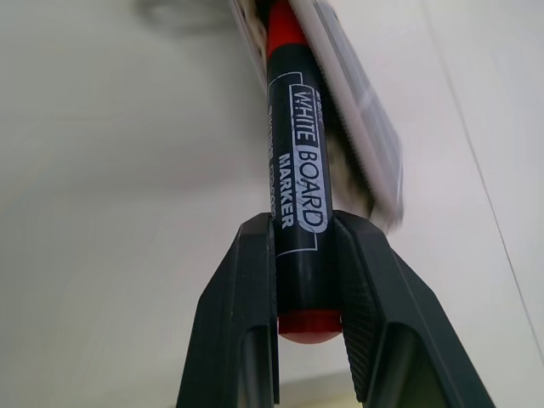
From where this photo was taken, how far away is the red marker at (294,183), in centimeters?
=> 9.1
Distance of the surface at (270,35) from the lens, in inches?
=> 4.7
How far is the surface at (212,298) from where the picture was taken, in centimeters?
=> 6.3
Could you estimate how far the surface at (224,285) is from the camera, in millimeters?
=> 65
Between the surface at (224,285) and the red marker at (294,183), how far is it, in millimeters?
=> 37
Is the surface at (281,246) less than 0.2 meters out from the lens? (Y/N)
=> Y
